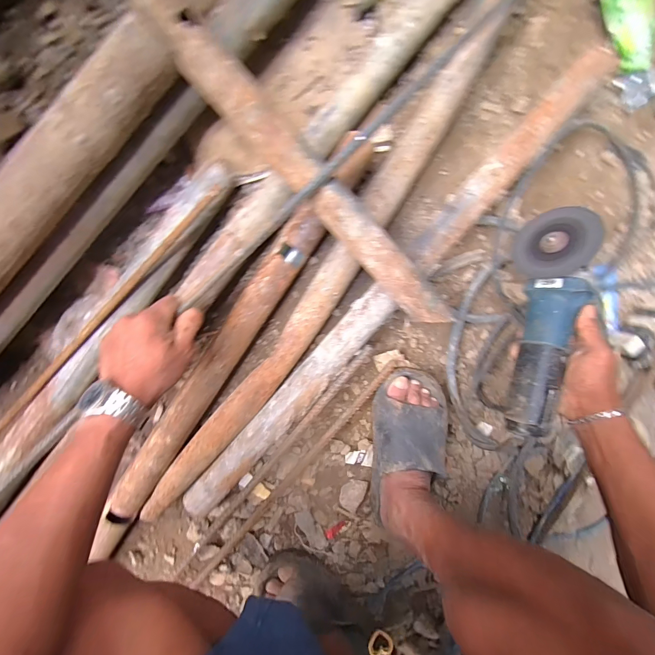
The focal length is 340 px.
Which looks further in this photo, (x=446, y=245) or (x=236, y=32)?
(x=446, y=245)

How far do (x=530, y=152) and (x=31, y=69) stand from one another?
667 millimetres

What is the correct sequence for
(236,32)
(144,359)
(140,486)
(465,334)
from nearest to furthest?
(144,359) → (236,32) → (140,486) → (465,334)

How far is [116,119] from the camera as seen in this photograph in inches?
13.50

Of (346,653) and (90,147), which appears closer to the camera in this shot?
(90,147)

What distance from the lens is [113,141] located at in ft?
1.175

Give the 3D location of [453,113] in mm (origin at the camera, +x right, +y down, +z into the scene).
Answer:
(176, -299, 476)

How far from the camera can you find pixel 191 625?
328 millimetres

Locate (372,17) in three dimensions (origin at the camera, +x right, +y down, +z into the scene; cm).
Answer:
(6.5, -44.7, 49.0)

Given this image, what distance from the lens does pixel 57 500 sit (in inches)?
10.49

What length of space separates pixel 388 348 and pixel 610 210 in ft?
1.431

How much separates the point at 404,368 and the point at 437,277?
0.153 meters

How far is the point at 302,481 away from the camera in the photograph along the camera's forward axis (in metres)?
0.545

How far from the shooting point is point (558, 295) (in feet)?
1.359

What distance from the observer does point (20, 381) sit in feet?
1.585

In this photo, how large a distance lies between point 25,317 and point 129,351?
0.657ft

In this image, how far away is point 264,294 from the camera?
458 millimetres

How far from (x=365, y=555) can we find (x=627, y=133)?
0.816 m

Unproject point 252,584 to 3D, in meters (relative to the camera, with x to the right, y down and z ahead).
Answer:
(-0.124, 0.425, 0.563)

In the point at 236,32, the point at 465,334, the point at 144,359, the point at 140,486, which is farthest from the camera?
the point at 465,334

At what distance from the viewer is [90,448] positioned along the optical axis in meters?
0.296

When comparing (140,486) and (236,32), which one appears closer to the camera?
(236,32)

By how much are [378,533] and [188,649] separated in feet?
1.138
